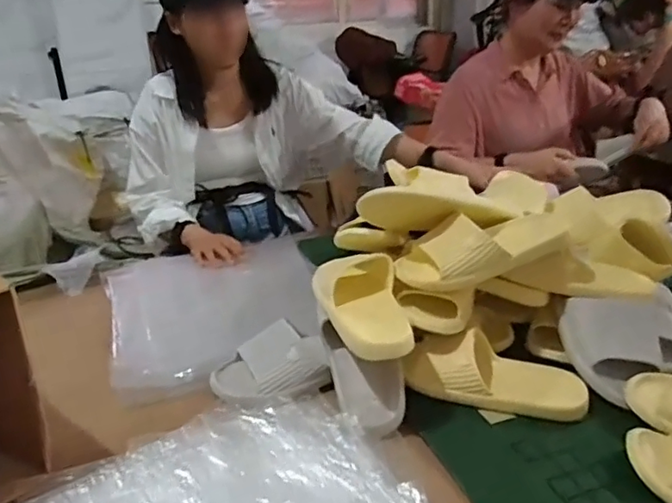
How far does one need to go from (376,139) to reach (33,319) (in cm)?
79.5

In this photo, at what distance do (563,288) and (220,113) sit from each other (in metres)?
0.86

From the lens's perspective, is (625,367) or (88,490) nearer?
(88,490)

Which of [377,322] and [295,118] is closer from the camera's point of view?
[377,322]

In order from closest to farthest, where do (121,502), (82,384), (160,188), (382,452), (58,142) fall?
(121,502) < (382,452) < (82,384) < (160,188) < (58,142)

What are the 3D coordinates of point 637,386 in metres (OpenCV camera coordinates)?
(0.380, 0.170, 0.707)

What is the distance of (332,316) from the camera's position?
2.401ft

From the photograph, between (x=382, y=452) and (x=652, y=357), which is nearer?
(x=382, y=452)

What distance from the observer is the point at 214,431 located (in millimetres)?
638

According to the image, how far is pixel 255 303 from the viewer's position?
92.7 cm

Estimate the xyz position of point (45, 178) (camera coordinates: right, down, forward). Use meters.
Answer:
(-1.257, -0.315, 2.429)

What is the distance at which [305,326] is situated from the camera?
2.808ft

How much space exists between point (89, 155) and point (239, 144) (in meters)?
1.45

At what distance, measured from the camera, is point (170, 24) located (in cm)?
121.4

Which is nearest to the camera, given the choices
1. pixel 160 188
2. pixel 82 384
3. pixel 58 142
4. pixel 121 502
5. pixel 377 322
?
pixel 121 502

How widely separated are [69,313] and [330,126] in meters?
0.68

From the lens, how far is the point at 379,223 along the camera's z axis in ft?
2.66

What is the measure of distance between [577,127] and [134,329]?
1595mm

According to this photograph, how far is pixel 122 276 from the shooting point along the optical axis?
3.434 feet

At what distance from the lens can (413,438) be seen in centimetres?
67.5

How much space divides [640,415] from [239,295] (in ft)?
2.00

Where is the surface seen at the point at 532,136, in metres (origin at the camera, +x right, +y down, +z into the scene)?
(0.544, -0.318, 1.553)

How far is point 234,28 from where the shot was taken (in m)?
1.20
